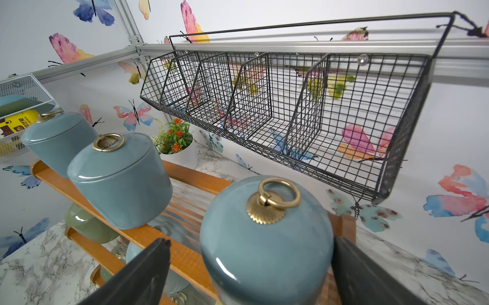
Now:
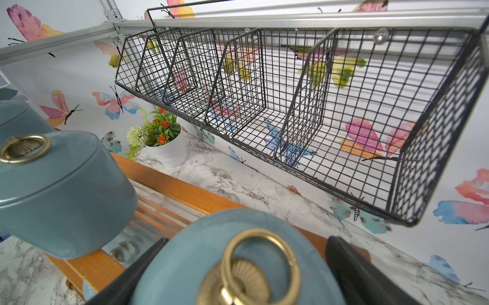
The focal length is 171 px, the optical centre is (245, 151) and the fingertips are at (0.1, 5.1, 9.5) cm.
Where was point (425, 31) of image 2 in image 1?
[394, 56]
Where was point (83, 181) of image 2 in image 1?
[142, 168]
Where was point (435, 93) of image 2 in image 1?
[407, 102]
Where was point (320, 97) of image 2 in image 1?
[317, 107]
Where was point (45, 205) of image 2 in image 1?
[119, 184]
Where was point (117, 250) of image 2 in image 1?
[158, 228]
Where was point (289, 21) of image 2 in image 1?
[291, 47]
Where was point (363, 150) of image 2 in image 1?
[356, 150]
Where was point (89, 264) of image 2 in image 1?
[139, 234]
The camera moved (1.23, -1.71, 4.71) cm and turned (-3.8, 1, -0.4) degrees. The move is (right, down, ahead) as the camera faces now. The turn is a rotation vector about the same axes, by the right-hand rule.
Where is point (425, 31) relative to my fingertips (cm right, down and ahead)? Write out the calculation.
Same point in image 1: (394, 56)
Lens distortion: small
With the camera's turn undone = (394, 56) rotated by (3.8, -1, 0.4) degrees = (395, 43)
Shift in x = 395 - 425 = -30 px
Pixels from centre = 395 - 245 = 150 px
Depth = (focal length × move right - pixels from centre × move ahead) / shift = (171 × 1.23 - 150 × 4.71) / (-30) = (210.33 - 706.5) / (-30) = -496.17 / (-30) = 16.5 cm
Right of the camera ≈ 17.4 cm
Down from the camera ≈ -10.9 cm
Offset = (right, down, depth) - fingertips = (17.4, -10.9, 16.5) - (0.1, 5.1, 9.5) = (17.3, -16.0, 7.0) cm
Between the fingers? no
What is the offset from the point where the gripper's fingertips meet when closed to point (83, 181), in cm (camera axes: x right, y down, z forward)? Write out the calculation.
Same point in image 1: (142, 168)
Lens distortion: small
With the camera's turn undone = (142, 168) rotated by (3.8, -1, 0.4) degrees = (138, 156)
Shift in x = 138 - 83 = 55 px
Pixels from centre = 138 - 245 = -107 px
Depth = (focal length × move right - pixels from centre × move ahead) / shift = (171 × 1.23 - (-107) × 4.71) / 55 = (210.33 - (-503.97)) / 55 = 714.3 / 55 = 13.0 cm
Right of the camera ≈ -12.4 cm
Down from the camera ≈ 2.1 cm
Offset = (right, down, depth) - fingertips = (-12.4, 2.1, 13.0) - (0.1, 5.1, 9.5) = (-12.5, -3.0, 3.5) cm
Between the fingers? no
